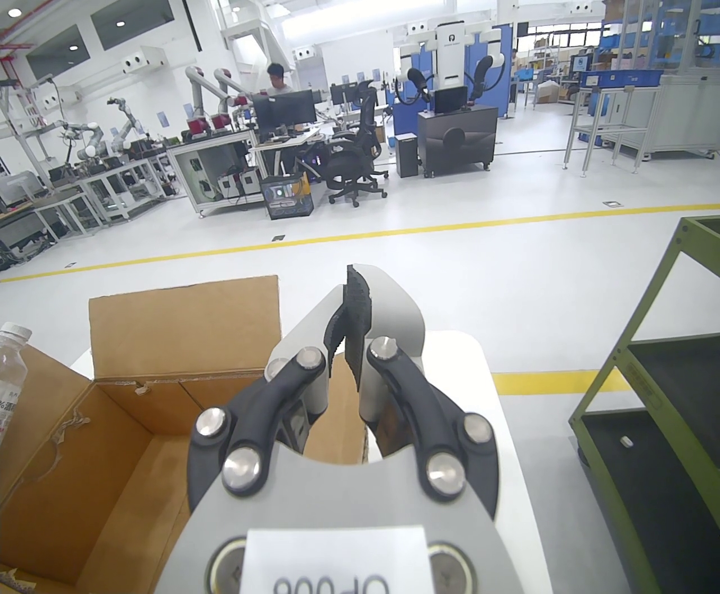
If I'm looking through this camera, how far away is pixel column 374, row 128? Answer: roughly 2.8 meters
Which one is more distant from the lens: pixel column 437, row 261 or pixel column 78, row 289? Answer: pixel column 78, row 289
Which one is farther, camera-wise: pixel column 257, row 131 or pixel column 132, row 108? Answer: pixel column 132, row 108
